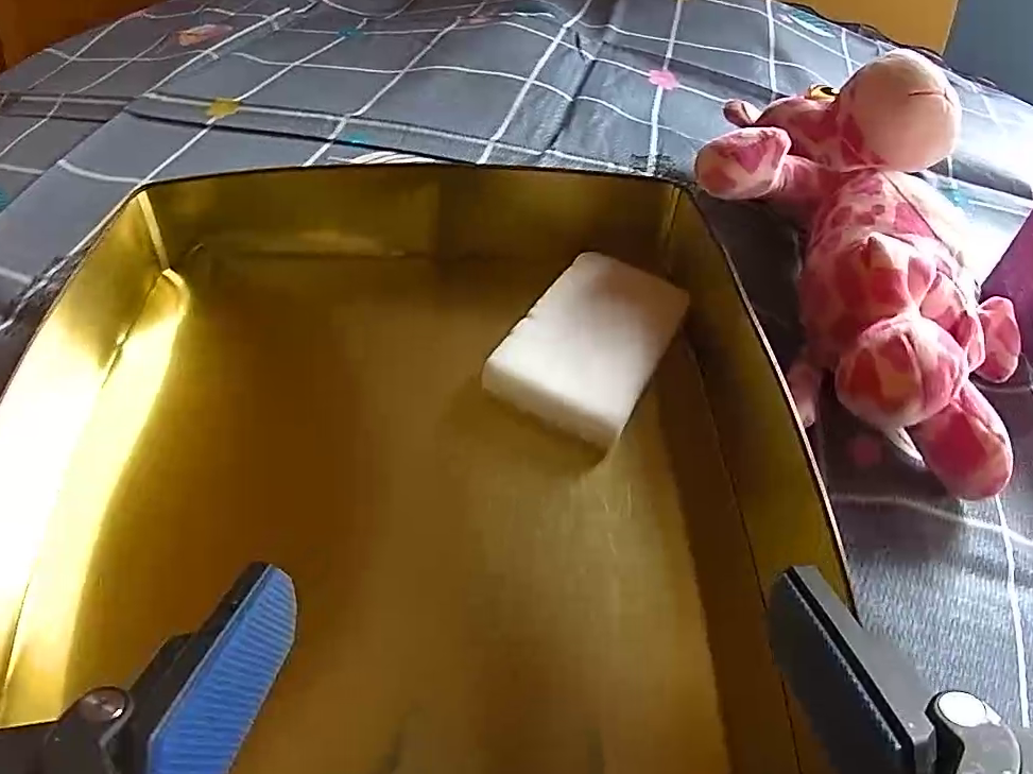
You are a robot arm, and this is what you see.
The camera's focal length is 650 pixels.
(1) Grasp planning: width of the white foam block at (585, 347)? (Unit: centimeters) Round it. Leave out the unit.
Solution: 6
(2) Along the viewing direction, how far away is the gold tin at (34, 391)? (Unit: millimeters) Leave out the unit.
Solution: 194
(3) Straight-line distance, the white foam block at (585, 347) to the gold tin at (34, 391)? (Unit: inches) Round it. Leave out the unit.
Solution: 9
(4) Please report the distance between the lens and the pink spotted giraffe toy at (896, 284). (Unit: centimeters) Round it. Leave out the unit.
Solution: 22
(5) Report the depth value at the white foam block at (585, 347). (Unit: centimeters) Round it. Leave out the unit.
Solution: 25
